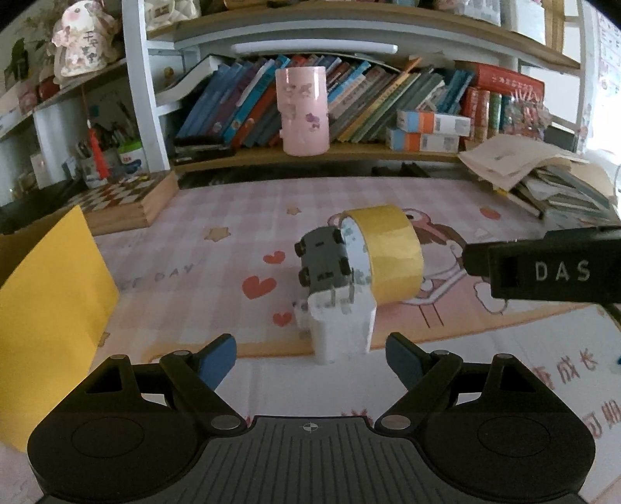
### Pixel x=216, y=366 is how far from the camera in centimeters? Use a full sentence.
Pixel x=216, y=366 is at a depth of 10.7 centimetres.

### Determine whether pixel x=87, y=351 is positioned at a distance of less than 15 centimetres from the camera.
no

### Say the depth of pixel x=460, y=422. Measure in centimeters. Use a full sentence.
Along the camera's viewing axis, pixel x=460, y=422 is 5.4 centimetres out.

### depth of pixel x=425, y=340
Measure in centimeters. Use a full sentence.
Looking through the camera, pixel x=425, y=340 is about 20.7 centimetres away.

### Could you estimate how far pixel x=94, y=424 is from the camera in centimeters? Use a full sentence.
The photo places pixel x=94, y=424 at a depth of 4.8 centimetres.

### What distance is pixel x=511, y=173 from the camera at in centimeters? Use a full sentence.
The camera sees pixel x=511, y=173 at a depth of 34.5 centimetres.

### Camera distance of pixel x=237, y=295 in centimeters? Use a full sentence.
The range from the camera to pixel x=237, y=295 is 25.8 centimetres.

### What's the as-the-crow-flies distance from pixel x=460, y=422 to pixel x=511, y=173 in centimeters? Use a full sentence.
The real-world distance between pixel x=460, y=422 and pixel x=511, y=173 is approximately 43.1 centimetres.

